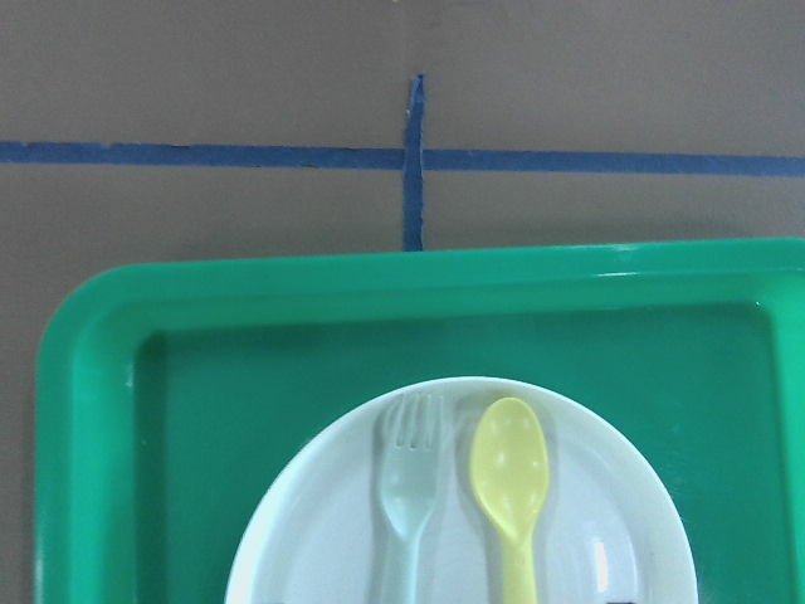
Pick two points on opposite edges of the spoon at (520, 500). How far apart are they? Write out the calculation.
Actual span ≈ 2.8 cm
Edge pixels: (477, 500), (545, 500)
Apparent span = 545 - 477 = 68 px
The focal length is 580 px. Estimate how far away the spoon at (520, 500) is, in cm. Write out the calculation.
Depth = focal length × actual span / apparent span = 580 × 2.8 / 68 = 23.9 cm
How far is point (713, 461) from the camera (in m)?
0.261
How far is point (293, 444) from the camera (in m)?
0.244
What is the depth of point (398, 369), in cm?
25.2
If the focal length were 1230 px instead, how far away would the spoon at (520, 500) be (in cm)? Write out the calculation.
Depth = focal length × actual span / apparent span = 1230 × 2.8 / 68 = 50.6 cm
